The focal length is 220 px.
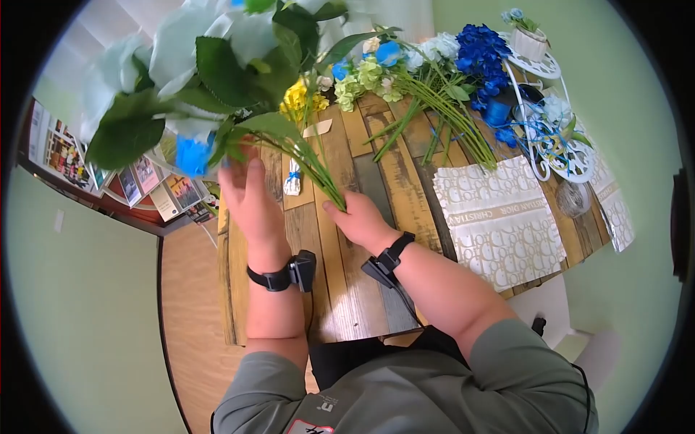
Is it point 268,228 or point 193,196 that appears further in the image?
point 193,196

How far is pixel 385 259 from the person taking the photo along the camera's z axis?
37.3cm

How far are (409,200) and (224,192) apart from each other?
36.1 centimetres

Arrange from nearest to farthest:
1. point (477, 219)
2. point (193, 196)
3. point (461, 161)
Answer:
point (477, 219) < point (461, 161) < point (193, 196)

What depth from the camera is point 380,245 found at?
373 mm

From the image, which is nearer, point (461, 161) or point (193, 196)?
point (461, 161)

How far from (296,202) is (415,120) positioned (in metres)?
0.380

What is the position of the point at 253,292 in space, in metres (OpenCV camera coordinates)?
(-0.154, 0.108, 0.326)

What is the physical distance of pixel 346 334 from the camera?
41.9 centimetres

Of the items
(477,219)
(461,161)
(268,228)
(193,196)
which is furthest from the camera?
(193,196)

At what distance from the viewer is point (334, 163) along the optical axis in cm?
54.6

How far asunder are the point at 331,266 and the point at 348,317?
0.115m

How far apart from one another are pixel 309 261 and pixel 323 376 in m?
0.426

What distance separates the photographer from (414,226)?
449 mm

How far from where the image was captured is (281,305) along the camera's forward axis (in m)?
0.337

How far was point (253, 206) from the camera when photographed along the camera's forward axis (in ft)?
0.843

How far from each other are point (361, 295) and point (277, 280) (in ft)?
0.617

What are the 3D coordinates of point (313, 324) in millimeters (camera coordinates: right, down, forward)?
(-74, 216, 443)

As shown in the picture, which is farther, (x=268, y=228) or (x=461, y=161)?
(x=461, y=161)

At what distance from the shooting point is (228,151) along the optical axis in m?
0.222

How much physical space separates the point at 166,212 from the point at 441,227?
133.0 centimetres

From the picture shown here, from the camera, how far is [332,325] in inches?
17.04

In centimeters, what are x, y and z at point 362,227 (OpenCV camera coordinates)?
(2.5, 0.5, 37.7)
